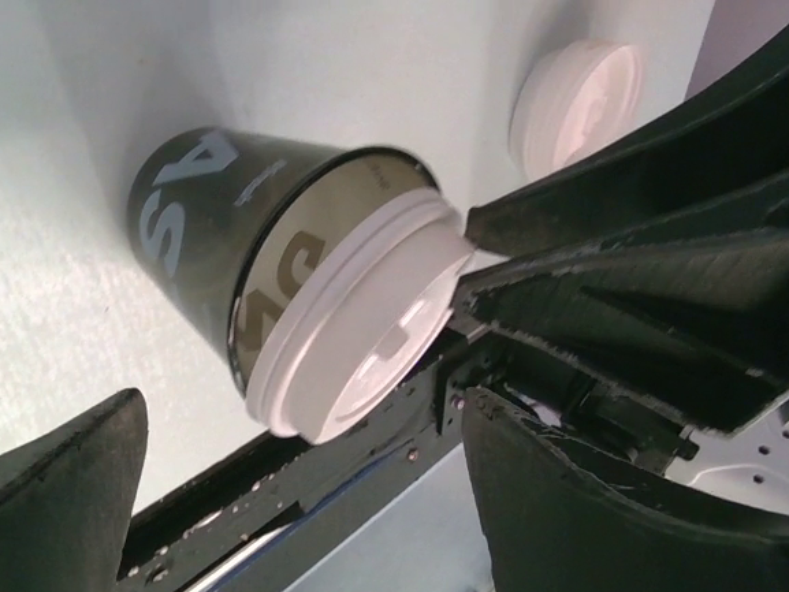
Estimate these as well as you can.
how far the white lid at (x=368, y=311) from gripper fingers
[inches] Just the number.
1.1
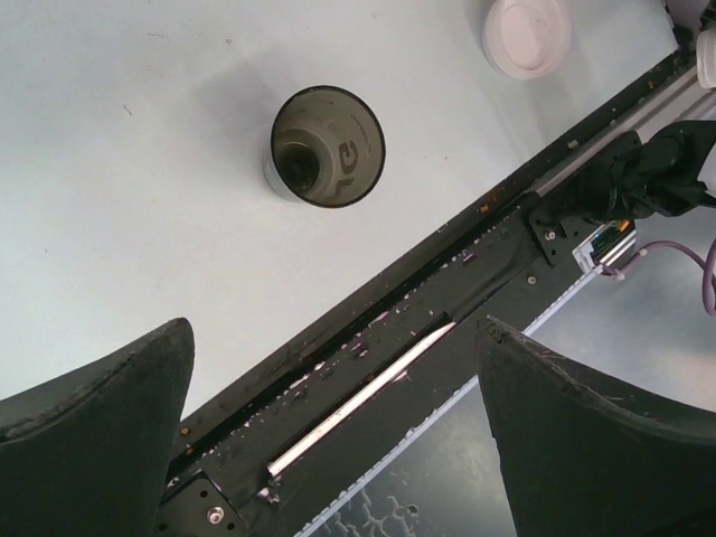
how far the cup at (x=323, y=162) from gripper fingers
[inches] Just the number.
12.2
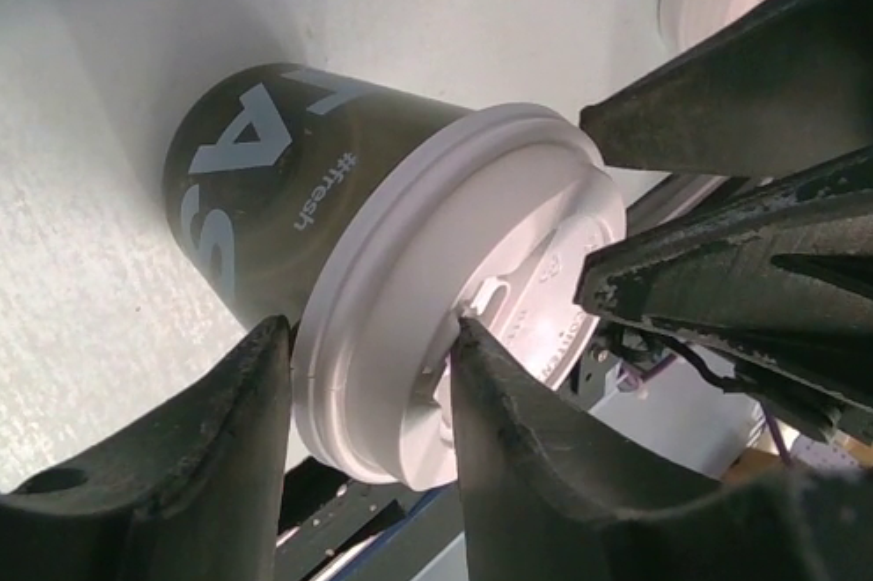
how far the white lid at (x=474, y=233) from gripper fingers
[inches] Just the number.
1.2
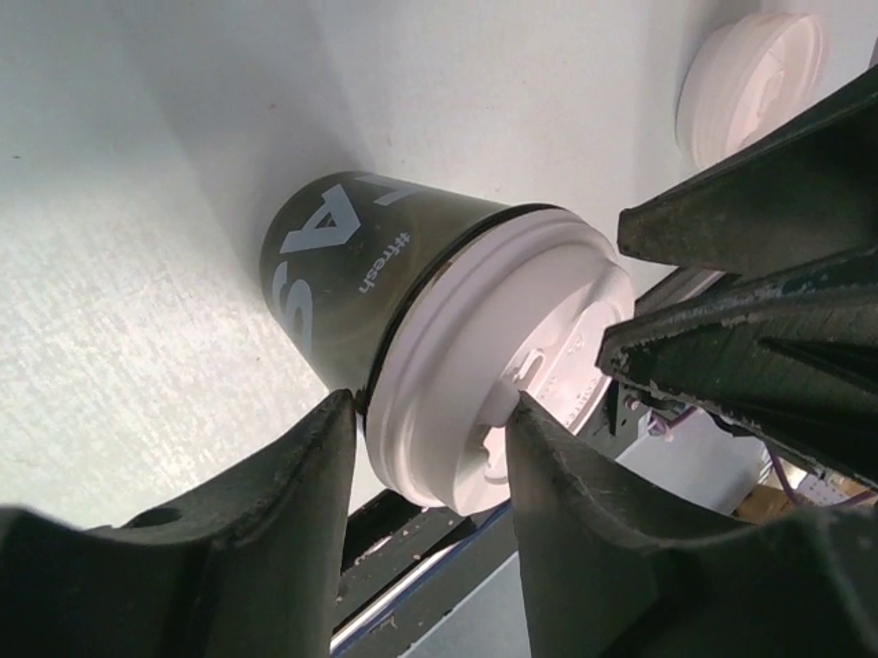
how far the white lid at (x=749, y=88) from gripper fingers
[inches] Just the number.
11.0
